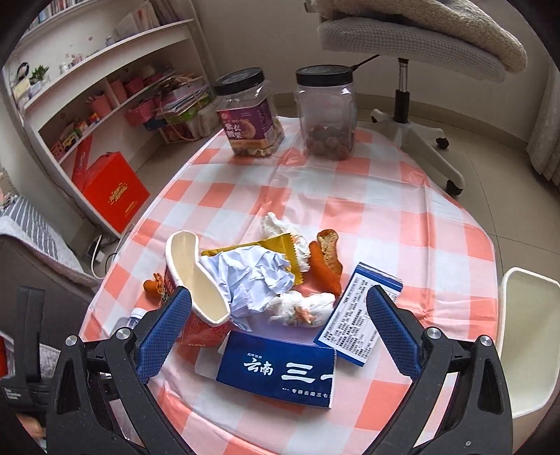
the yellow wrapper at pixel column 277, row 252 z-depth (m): 0.242
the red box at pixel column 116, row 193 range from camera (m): 0.750
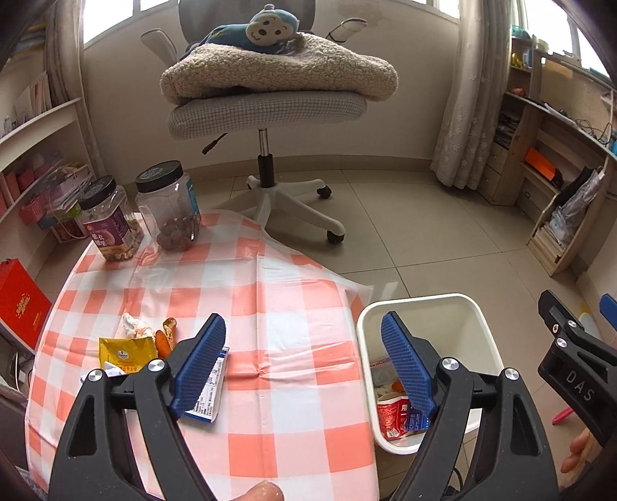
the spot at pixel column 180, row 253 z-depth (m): 0.422
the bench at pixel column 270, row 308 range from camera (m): 0.337
